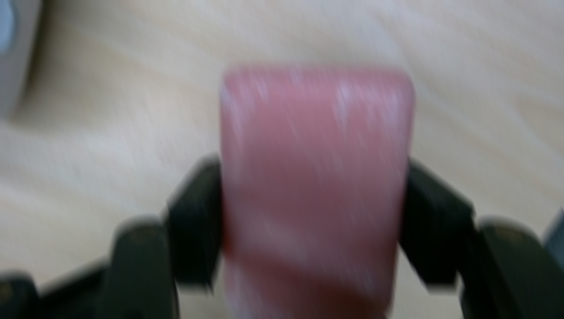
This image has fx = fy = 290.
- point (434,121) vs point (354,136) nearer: point (354,136)
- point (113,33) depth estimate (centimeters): 15
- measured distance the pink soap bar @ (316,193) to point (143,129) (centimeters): 12
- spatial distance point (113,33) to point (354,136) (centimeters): 14
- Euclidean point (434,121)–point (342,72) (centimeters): 10
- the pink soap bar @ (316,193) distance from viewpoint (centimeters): 8
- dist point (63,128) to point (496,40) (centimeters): 23
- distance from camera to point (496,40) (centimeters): 14
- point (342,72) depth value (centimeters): 7
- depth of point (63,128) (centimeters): 16
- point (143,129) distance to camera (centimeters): 15
